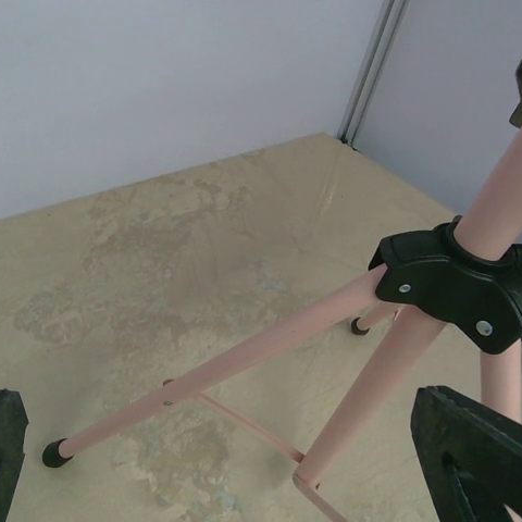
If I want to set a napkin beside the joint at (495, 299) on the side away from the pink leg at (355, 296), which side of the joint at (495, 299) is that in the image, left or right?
right
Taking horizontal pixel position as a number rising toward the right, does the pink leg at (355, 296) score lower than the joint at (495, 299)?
yes
